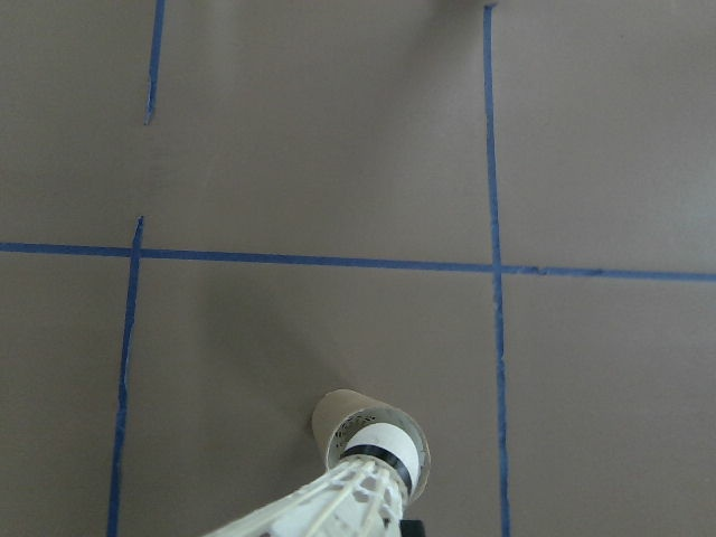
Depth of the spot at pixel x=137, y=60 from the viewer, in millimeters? About 505 mm
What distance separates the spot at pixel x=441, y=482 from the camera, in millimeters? About 480 mm
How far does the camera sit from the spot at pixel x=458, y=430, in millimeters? About 486 mm
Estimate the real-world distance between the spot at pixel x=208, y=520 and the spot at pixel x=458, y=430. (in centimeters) About 23.5 cm
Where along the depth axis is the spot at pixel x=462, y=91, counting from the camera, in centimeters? About 53.6 cm
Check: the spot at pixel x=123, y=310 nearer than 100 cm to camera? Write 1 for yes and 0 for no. 1
